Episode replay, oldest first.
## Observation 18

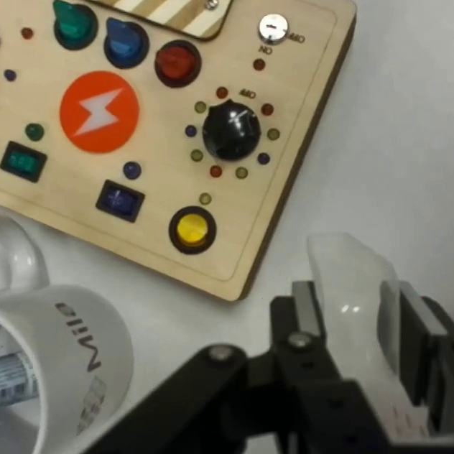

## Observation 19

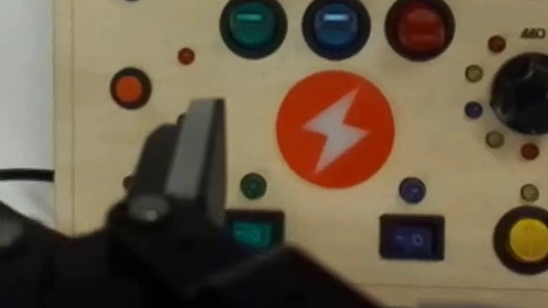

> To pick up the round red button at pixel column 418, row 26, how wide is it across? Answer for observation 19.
Measured across, the round red button at pixel column 418, row 26 comes to 22 mm.
